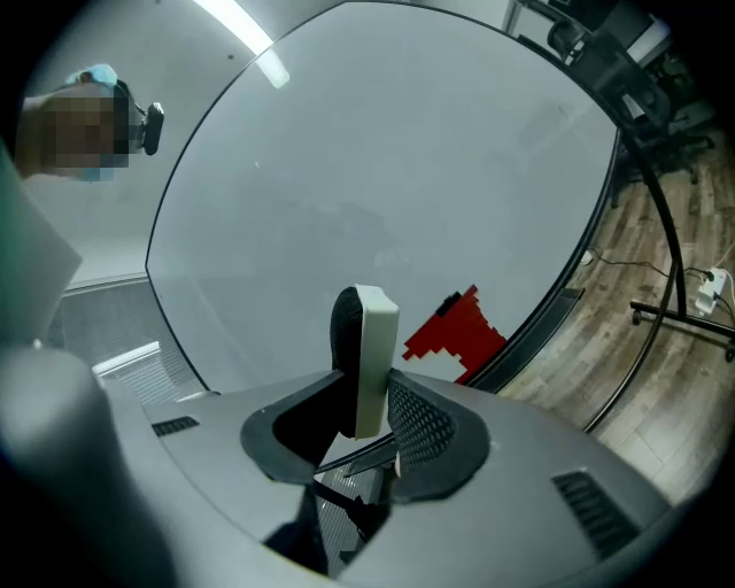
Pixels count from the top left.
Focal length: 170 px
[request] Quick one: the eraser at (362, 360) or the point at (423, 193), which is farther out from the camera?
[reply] point at (423, 193)
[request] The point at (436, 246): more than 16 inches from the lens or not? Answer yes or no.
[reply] No
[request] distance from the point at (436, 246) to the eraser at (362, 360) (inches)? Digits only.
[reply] 6
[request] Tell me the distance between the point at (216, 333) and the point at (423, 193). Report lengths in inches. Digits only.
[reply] 16
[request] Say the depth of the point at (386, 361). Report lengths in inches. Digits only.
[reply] 4
